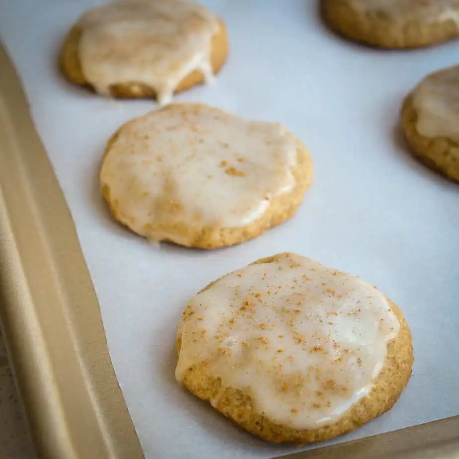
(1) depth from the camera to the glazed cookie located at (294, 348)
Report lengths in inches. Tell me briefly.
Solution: About 11.0 inches.
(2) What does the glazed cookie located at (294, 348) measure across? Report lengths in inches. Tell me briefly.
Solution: Close to 2.8 inches.
